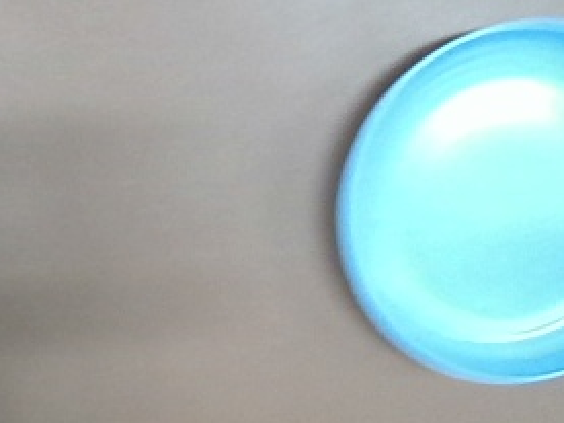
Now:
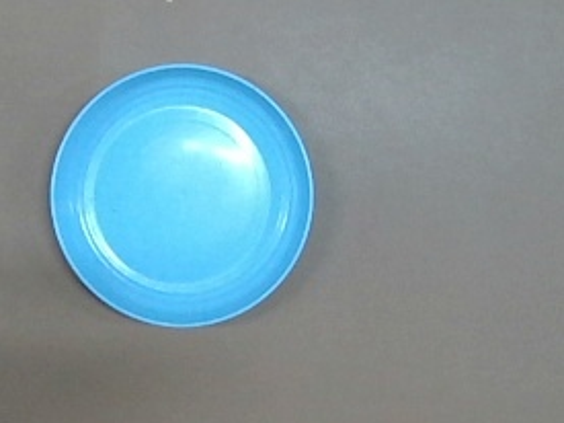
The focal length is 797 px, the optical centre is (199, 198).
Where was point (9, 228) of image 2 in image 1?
[270, 270]
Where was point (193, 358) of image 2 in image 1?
[525, 406]
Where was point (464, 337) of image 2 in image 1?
out of view
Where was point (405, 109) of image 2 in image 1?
out of view
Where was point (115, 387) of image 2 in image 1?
out of view
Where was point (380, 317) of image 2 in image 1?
out of view
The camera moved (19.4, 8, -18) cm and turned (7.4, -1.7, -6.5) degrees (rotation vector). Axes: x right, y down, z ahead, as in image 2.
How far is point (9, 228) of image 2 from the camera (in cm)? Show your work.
Match in image 1: (270, 270)
Lens distortion: small
Without the rotation = (270, 270) rotated by (-7.4, 1.7, 6.5) degrees = (281, 385)
Parallax in x = 281 - 9 = 272 px
Pixels from centre = 281 - 199 = 82 px
Depth = (focal length * move right - pixels from centre * move ahead) / parallax = (797 * 19.4 - 82 * (-18)) / 272 = (15461.8 - (-1476)) / 272 = 16937.8 / 272 = 62.3 cm
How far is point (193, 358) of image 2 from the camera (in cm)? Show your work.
Match in image 1: (525, 406)
Lens distortion: small
Without the rotation = (525, 406) rotated by (-7.4, 1.7, 6.5) degrees = (536, 564)
Parallax in x = 536 - 193 = 343 px
Pixels from centre = 536 - 199 = 337 px
Depth = (focal length * move right - pixels from centre * move ahead) / parallax = (797 * 19.4 - 337 * (-18)) / 343 = (15461.8 - (-6066)) / 343 = 21527.8 / 343 = 62.8 cm
